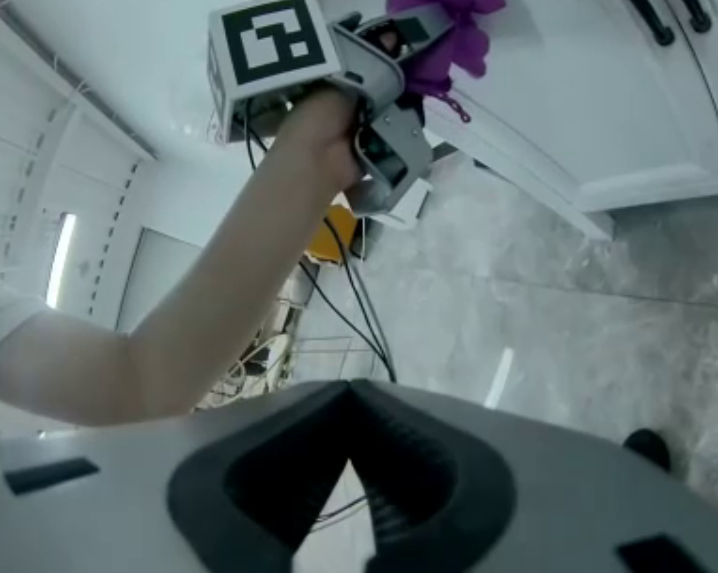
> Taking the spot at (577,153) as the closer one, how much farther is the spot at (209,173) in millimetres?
3086
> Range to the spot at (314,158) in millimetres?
172
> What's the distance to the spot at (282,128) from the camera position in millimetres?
166
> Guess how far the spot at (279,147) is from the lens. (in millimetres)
166
